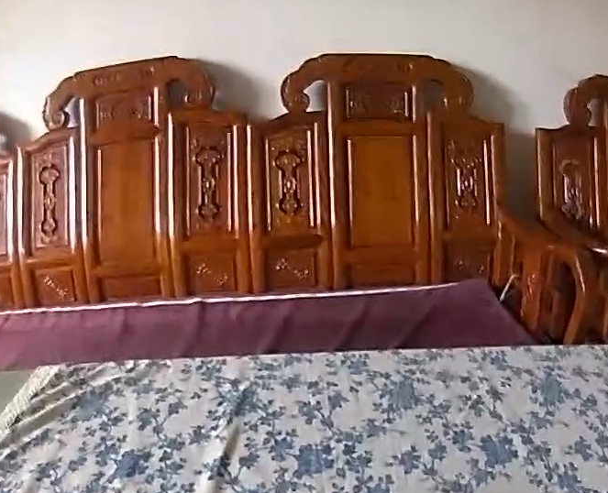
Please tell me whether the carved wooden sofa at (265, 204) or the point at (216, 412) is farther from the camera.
the carved wooden sofa at (265, 204)

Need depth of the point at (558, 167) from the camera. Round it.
approximately 1.5 m

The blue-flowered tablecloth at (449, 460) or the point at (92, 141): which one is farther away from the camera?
the point at (92, 141)

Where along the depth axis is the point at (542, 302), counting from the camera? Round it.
approximately 1.2 m

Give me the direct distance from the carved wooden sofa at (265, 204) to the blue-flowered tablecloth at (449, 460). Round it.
approximately 1.0 m

